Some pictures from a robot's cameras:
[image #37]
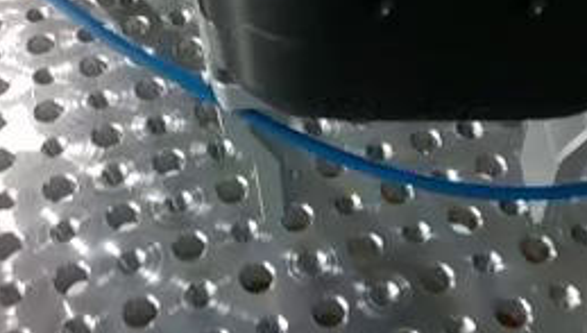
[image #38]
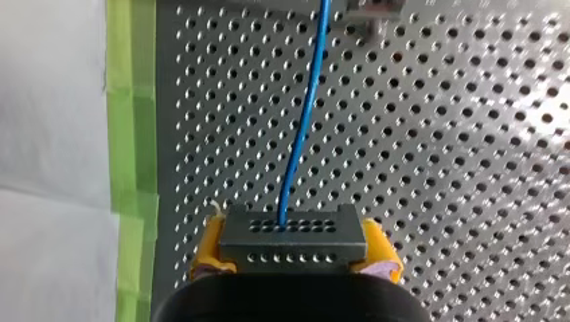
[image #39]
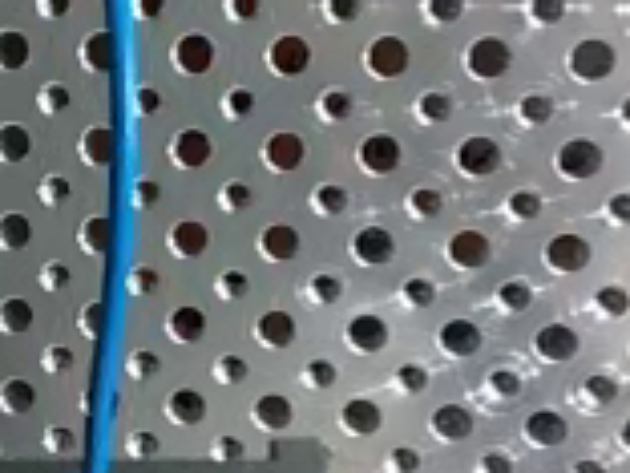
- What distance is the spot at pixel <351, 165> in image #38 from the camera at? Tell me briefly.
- Somewhere near 35.6 cm.
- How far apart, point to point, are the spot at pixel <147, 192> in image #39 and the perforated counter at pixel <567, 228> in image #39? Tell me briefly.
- Just about 9.0 cm.
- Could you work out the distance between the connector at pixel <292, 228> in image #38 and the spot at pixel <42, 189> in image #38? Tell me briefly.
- Straight line: 39.9 cm.
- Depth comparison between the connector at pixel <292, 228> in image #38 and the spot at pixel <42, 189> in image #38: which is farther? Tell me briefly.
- The more distant is the spot at pixel <42, 189> in image #38.
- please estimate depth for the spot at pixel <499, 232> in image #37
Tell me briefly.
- Roughly 17.7 cm from the viewpoint.
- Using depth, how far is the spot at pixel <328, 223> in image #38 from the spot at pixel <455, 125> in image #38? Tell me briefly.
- Looks like 25.1 cm.
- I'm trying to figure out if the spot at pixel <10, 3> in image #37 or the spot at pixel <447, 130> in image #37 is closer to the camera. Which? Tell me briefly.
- The spot at pixel <447, 130> in image #37 is closer to the camera.
